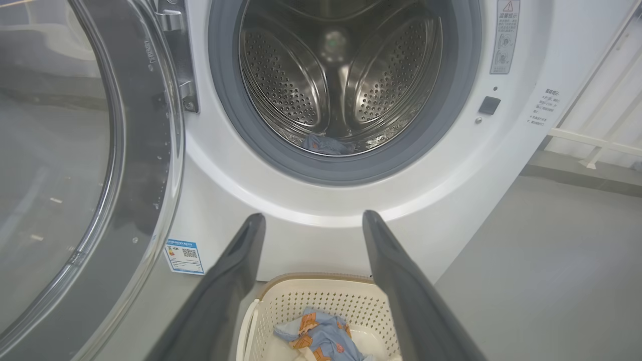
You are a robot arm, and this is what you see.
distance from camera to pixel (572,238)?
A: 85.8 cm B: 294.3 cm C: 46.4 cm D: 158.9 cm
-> A: 85.8 cm
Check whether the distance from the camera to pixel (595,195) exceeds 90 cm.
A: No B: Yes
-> B: Yes
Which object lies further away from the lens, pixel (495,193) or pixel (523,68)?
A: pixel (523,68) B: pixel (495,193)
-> B: pixel (495,193)
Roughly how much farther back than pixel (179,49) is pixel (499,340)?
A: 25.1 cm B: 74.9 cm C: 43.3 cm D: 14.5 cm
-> A: 25.1 cm
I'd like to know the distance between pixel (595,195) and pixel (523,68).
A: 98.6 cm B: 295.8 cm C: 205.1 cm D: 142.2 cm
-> D: 142.2 cm
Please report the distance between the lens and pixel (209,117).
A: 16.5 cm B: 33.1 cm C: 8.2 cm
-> B: 33.1 cm
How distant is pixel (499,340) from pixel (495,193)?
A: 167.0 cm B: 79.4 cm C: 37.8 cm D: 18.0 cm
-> C: 37.8 cm
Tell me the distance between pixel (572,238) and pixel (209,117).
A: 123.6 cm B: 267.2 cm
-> A: 123.6 cm
